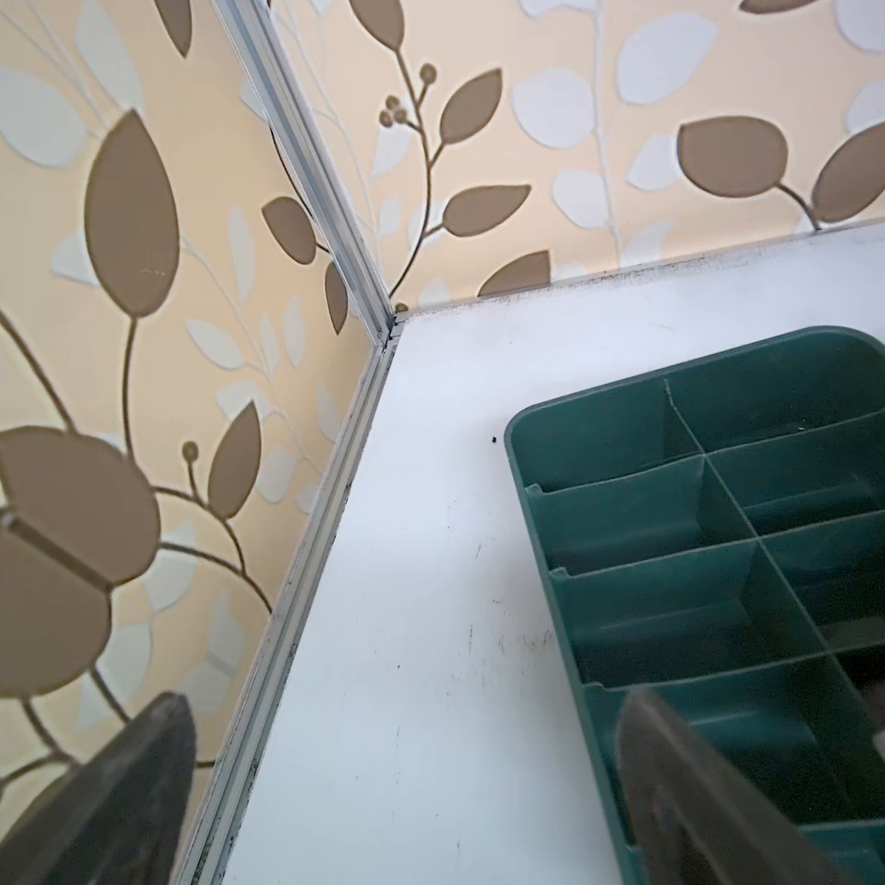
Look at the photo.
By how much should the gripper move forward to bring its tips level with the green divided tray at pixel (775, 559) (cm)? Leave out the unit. 16.4
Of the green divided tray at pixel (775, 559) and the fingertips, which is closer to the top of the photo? the green divided tray at pixel (775, 559)
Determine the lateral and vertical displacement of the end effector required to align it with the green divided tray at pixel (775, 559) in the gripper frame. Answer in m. 0.215 to the right / 0.101 down
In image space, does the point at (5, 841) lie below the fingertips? yes
